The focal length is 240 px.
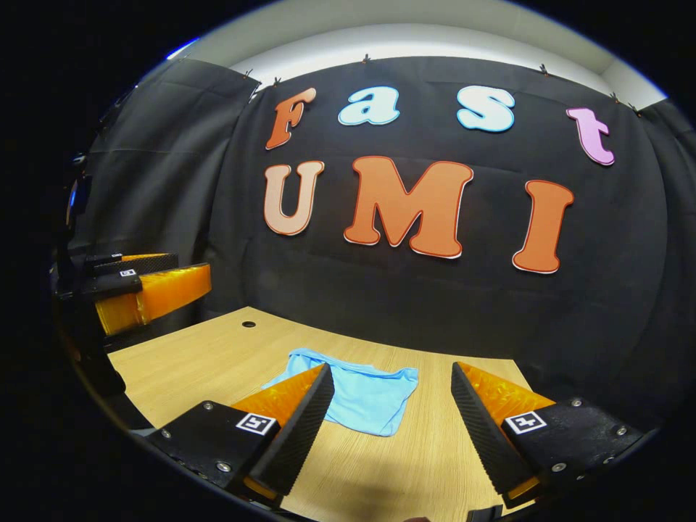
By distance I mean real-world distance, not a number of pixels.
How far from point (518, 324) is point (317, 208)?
76.4 cm

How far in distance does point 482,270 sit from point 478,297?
0.09 m

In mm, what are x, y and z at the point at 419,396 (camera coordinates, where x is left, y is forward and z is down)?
(-147, 425, 351)

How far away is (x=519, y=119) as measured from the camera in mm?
438

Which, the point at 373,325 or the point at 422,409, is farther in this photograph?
the point at 373,325

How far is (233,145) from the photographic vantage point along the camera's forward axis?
0.84 meters

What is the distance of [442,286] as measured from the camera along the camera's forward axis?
0.61 meters

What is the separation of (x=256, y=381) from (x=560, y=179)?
39.29 inches

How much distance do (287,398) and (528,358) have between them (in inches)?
31.53

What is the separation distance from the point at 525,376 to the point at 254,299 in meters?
1.10

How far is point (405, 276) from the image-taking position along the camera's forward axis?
25.82 inches

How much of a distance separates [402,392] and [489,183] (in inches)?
25.54

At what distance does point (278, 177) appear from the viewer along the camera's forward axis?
815 millimetres

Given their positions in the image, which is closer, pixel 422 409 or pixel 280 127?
pixel 422 409

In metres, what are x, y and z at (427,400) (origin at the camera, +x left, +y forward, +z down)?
(-0.161, 0.407, 0.354)

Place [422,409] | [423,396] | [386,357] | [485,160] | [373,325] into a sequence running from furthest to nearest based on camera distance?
[373,325] → [386,357] → [485,160] → [423,396] → [422,409]

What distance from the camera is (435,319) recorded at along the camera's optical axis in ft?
2.10

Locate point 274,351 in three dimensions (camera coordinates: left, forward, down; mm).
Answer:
(220, 595, 285)

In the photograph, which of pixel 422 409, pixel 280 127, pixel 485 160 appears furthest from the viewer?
pixel 280 127

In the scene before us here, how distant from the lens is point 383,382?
472 millimetres

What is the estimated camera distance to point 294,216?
0.79 metres

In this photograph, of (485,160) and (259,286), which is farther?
(259,286)

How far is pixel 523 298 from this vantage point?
1.693 ft
